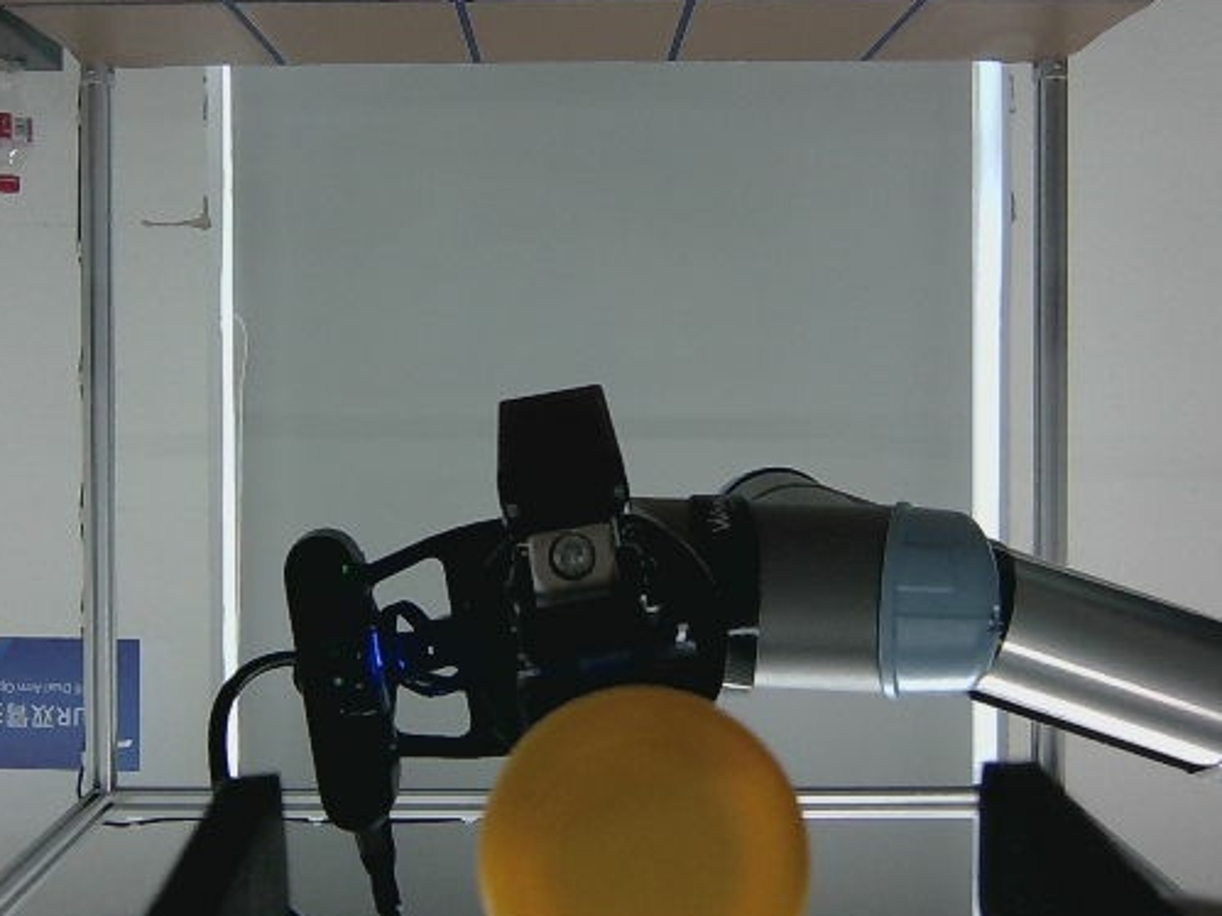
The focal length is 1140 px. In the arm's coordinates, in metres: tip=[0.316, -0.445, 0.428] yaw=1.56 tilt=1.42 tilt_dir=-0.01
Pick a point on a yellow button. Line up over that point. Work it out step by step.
Yellow button: pixel (642, 831)
Spot straight below the gripper: above the picture
Gap right in the picture: about 0.001 m
Gap up in the picture: about 0.026 m (as if seen from straight overhead; perspective puts the point's pixel below the landing spot)
Picture right, in the arm's axes = (cos(yaw), sin(yaw)) = (cos(1.56), sin(1.56)) = (0.011, 1.000)
Picture up, in the arm's axes = (-sin(yaw), cos(yaw)) = (-1.000, 0.011)
Move = gap right * picture right + gap up * picture up = 0.001 * (0.011, 1.000) + 0.026 * (-1.000, 0.011) = (-0.026, 0.001) m
Target = tip + move = (0.316, -0.445) + (-0.026, 0.001) = (0.290, -0.444) m
Length of the move = sqrt((-0.026)^2 + 0.001^2) = 0.026 m
Lined up to begin with (within 0.02 m)? 0.026 >= 0.02, so no
